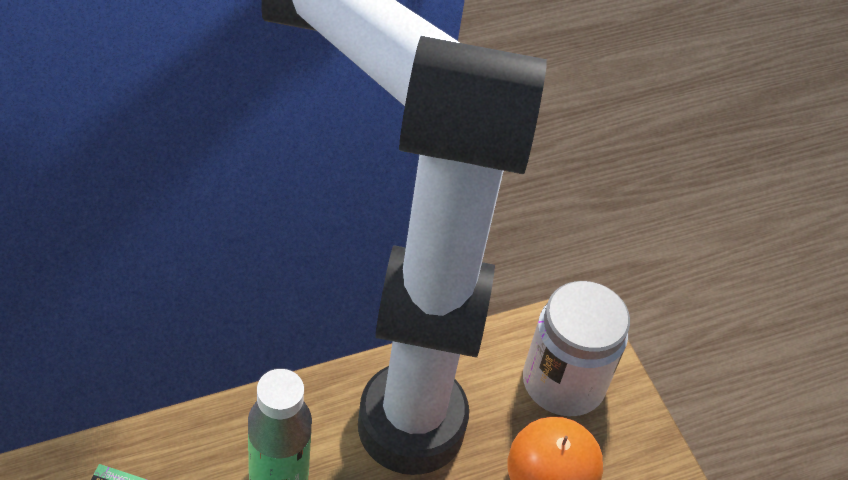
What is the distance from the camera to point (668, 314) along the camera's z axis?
178.3cm

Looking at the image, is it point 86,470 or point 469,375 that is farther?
point 469,375

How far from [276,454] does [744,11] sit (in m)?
1.618

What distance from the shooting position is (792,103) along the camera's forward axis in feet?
6.797

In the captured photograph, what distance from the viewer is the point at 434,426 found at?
0.906m

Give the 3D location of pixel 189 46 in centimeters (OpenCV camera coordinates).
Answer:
(-20.9, -17.2, 111.2)

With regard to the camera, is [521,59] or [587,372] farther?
[587,372]

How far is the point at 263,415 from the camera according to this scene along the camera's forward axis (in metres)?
0.810

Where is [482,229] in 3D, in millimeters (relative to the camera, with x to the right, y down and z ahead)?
(34, -6, 722)

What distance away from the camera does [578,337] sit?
0.896 m

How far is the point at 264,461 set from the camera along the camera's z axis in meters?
0.840

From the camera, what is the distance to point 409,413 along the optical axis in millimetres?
885

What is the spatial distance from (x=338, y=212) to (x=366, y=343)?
30.2 centimetres

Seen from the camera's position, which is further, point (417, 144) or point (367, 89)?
point (367, 89)

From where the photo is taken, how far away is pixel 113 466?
0.904m

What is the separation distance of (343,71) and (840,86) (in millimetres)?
1192

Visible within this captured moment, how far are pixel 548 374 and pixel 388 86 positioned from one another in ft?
0.996

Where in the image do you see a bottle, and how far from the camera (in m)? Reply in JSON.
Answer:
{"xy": [279, 429], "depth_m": 0.812}
